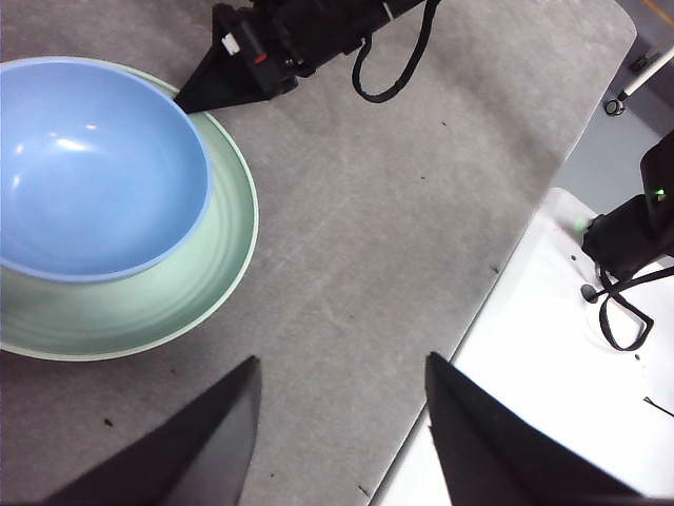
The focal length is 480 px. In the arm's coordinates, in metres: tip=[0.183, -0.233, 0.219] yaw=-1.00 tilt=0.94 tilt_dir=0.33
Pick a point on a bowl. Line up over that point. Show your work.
Bowl: pixel (106, 173)
Where the gripper would land: (242, 469)
Gap right in the picture ~ -0.108 m
Gap up in the picture ~ 0.162 m
Picture right, in the arm's axes = (cos(yaw), sin(yaw)) = (cos(-1.00), sin(-1.00)) = (0.540, -0.841)
Picture up, in the arm's axes = (-sin(yaw), cos(yaw)) = (0.841, 0.540)
Move = gap right * picture right + gap up * picture up = -0.108 * (0.540, -0.841) + 0.162 * (0.841, 0.540) = (0.078, 0.178) m
Goal = tip + move = (0.183, -0.233) + (0.078, 0.178) = (0.261, -0.055) m
Length of the move = sqrt(0.078**2 + 0.178**2) = 0.194 m
Lined up before the move (within 0.02 m)? 0.194 >= 0.02, so no
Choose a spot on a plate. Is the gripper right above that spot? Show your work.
Plate: pixel (122, 316)
Where the gripper would land: (242, 469)
Gap right in the picture ~ -0.082 m
Gap up in the picture ~ 0.079 m
Picture right, in the arm's axes = (cos(yaw), sin(yaw)) = (cos(-1.00), sin(-1.00)) = (0.540, -0.841)
Picture up, in the arm's axes = (-sin(yaw), cos(yaw)) = (0.841, 0.540)
Move = gap right * picture right + gap up * picture up = -0.082 * (0.540, -0.841) + 0.079 * (0.841, 0.540) = (0.022, 0.112) m
Goal = tip + move = (0.183, -0.233) + (0.022, 0.112) = (0.205, -0.121) m
Length of the move = sqrt(0.022**2 + 0.112**2) = 0.114 m
Lined up (within 0.02 m)? 0.114 >= 0.02, so no
